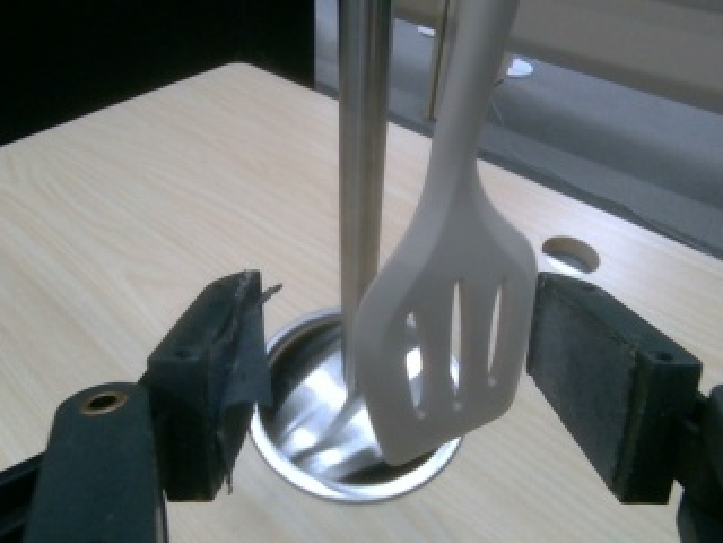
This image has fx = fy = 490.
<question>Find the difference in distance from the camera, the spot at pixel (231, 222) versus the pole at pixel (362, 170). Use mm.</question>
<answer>255</answer>
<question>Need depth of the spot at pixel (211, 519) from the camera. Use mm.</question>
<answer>267</answer>
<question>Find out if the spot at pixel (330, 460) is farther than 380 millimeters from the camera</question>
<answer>No</answer>
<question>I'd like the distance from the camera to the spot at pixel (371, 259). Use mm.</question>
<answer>224</answer>
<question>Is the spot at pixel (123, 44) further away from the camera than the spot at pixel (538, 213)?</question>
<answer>Yes</answer>
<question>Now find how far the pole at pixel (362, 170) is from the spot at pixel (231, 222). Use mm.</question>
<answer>281</answer>
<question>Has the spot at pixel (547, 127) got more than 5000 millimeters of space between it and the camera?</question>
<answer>No</answer>
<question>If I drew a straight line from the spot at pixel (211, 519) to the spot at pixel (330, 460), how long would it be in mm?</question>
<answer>72</answer>
